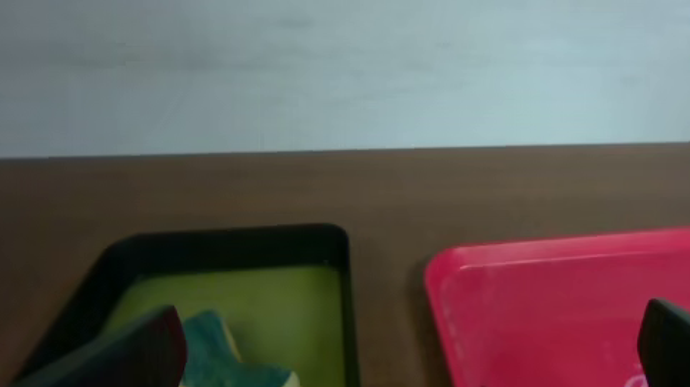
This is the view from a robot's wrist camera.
From the fingertips, how far forward (along the gripper axis) is the tray near [536, 300] (m)? Answer: Approx. 0.219 m.
How far left/right must the TCP travel to sit in line with the tray near [536, 300] (m)? Answer: Roughly 0.099 m right.
